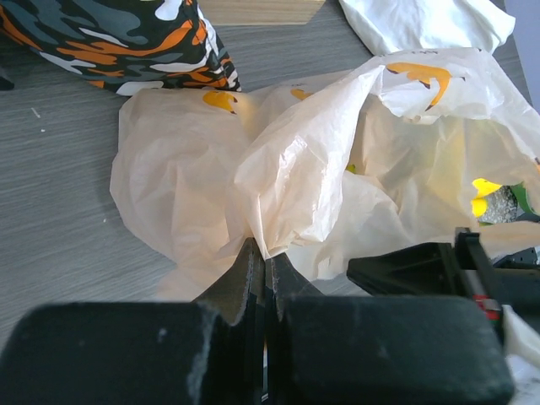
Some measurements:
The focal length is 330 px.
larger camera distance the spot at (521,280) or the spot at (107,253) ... the spot at (107,253)
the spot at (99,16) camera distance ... 15.5 cm
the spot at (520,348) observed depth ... 18.2 cm
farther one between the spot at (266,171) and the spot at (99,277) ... the spot at (99,277)
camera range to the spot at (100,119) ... 33.3 cm
